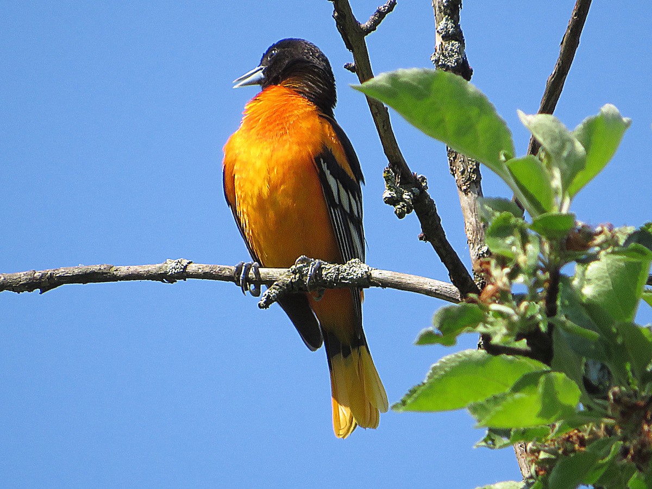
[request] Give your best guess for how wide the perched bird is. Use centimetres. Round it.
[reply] 5 centimetres
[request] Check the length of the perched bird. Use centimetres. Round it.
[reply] 17 centimetres
